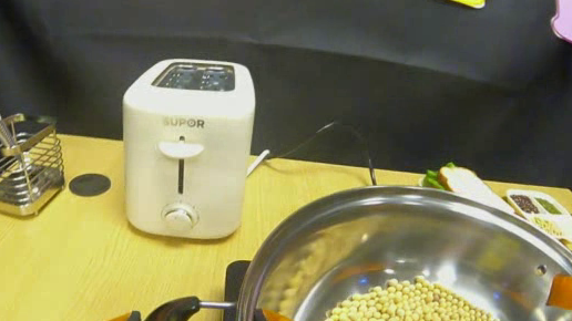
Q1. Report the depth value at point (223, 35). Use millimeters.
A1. 531 millimeters

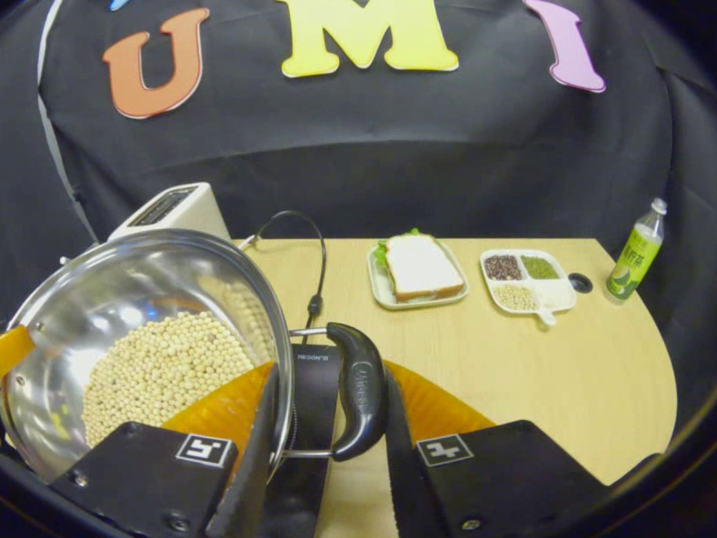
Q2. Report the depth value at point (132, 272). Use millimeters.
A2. 210 millimeters

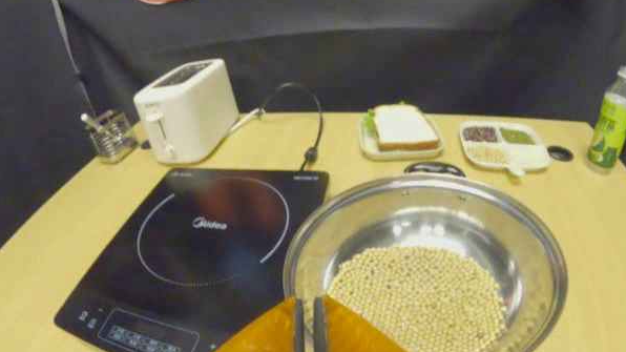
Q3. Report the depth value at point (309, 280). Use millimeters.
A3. 331 millimeters

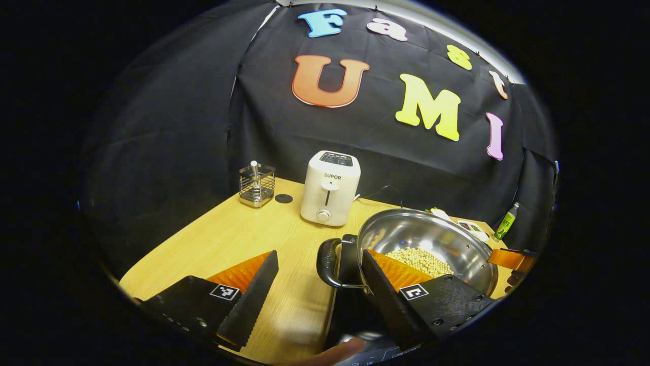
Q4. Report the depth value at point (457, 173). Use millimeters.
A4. 556 millimeters

